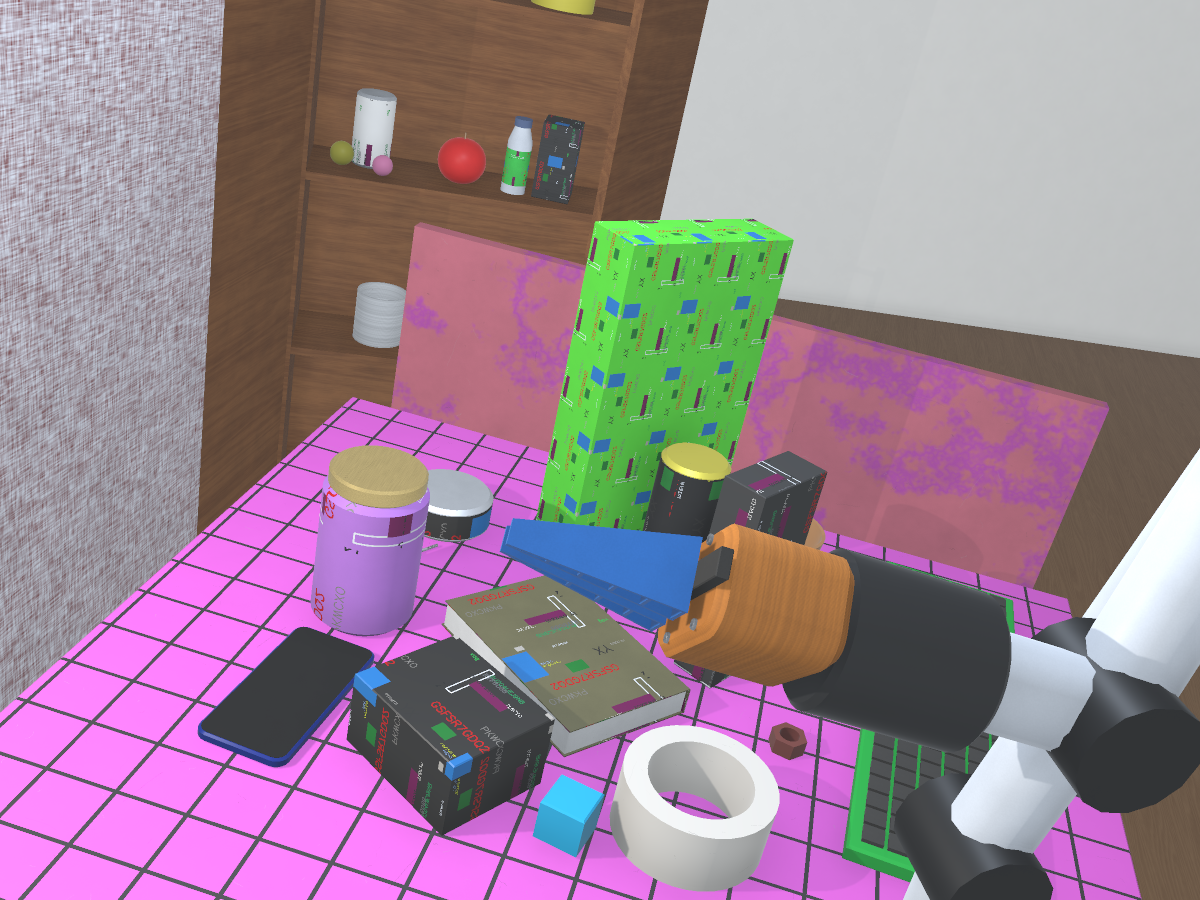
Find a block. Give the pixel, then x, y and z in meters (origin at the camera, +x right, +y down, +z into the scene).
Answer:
(568,815), at (-0.021, 0.242, 0.796)

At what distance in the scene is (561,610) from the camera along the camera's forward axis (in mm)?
1018

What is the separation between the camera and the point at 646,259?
1013 millimetres

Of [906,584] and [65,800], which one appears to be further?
[65,800]

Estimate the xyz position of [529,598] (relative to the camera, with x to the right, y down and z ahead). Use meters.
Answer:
(-0.060, 0.127, 1.024)

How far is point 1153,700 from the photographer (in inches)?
20.39

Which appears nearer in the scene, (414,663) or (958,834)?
(958,834)

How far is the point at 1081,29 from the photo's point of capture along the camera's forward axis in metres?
3.684

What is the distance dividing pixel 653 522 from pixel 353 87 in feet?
4.203

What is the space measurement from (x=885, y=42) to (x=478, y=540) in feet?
9.752

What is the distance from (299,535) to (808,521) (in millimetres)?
454

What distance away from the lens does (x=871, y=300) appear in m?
4.020

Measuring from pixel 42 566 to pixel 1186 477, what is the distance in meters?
1.027

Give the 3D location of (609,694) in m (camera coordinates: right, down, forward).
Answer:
(0.007, 0.189, 0.930)

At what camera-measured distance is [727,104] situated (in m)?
3.642

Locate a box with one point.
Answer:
(658, 358)

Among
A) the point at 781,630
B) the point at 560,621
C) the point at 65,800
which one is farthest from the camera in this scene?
the point at 560,621

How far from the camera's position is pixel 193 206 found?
4.157 feet

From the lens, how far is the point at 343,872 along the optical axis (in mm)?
758
